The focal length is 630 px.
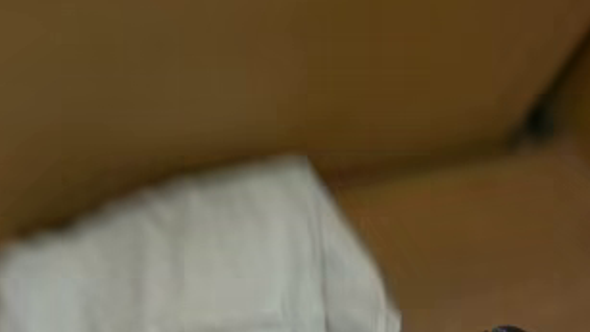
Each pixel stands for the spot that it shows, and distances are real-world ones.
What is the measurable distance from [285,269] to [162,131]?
147 mm

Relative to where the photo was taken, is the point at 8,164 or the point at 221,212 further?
the point at 221,212

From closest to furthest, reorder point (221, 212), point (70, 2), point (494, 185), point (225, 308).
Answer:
point (70, 2)
point (225, 308)
point (221, 212)
point (494, 185)

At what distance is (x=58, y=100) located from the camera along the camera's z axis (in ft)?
1.337

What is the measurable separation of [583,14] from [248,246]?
0.348 meters

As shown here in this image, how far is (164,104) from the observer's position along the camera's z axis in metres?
0.454

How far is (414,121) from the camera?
621 mm

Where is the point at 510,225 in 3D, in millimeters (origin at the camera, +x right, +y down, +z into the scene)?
(206, 57, 663)

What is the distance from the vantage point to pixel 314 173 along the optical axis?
0.628m

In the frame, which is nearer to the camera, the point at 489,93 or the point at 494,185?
the point at 489,93

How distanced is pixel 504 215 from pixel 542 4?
8.71 inches

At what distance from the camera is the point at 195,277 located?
497 millimetres

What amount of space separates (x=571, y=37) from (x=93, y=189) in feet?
1.460

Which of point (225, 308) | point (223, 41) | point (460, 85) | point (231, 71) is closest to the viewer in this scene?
point (223, 41)

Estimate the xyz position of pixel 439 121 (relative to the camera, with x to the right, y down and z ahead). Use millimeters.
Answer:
(136, -44, 639)

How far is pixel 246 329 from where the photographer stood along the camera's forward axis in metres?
0.491

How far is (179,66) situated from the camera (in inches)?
16.82

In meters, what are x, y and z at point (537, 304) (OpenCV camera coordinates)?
(0.211, 0.122, 0.610)

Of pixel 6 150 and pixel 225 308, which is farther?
pixel 225 308

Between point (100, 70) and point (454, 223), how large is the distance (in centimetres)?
40.1

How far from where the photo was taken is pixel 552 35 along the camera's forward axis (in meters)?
0.586

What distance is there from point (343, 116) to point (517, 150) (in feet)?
0.837

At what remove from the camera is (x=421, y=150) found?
67.7cm
